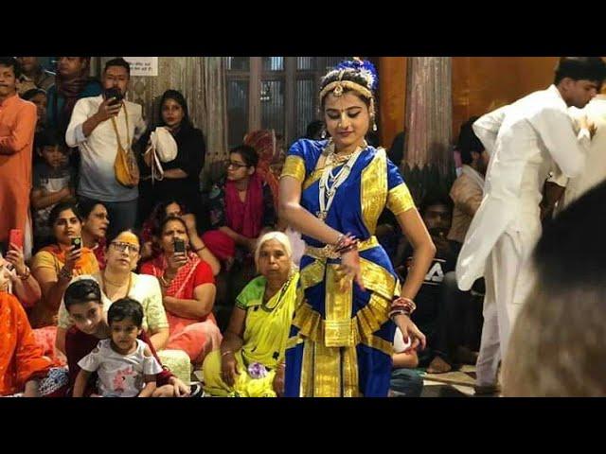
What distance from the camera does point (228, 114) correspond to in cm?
358

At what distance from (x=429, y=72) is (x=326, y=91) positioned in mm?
711

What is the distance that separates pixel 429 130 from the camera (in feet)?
11.8

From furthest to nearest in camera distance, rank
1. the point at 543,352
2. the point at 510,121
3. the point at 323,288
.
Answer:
the point at 510,121 > the point at 323,288 > the point at 543,352

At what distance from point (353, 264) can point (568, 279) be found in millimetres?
2406

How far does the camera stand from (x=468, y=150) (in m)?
3.56

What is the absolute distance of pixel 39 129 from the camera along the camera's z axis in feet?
12.0

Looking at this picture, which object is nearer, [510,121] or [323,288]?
[323,288]

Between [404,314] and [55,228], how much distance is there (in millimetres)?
1576

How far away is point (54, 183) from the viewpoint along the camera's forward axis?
12.1 feet

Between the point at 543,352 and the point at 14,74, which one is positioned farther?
the point at 14,74

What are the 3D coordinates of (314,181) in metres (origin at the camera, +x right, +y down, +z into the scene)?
(0.04, -0.14, 2.92)

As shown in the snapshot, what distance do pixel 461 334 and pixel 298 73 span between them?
3.75 feet

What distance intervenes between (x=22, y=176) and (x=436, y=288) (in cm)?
165

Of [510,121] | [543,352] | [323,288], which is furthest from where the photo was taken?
[510,121]

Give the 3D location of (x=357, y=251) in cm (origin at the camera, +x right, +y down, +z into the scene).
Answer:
(16, 7, 282)

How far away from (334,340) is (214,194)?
1026mm

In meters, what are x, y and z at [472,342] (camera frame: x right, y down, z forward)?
(0.64, 0.44, 3.55)

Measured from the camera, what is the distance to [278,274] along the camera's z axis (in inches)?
137

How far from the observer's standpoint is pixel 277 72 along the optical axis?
11.4ft

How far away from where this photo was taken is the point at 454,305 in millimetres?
3525

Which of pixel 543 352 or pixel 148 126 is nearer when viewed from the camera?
pixel 543 352

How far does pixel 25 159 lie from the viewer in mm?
3676
